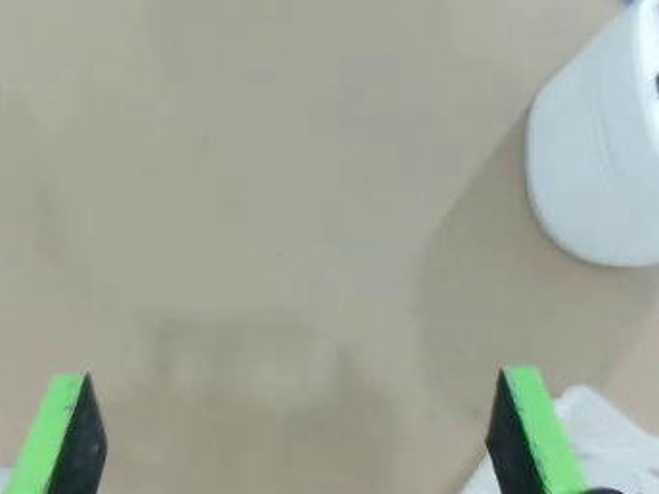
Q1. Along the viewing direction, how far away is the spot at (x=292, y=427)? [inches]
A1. 14.9 inches

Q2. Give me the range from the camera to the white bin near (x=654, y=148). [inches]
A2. 11.7 inches

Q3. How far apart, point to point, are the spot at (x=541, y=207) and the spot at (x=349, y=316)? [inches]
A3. 5.3 inches

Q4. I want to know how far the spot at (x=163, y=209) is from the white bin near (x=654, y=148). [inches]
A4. 10.3 inches

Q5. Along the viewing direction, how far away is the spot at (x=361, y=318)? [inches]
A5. 15.5 inches

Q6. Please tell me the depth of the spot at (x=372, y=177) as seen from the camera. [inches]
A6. 16.1 inches

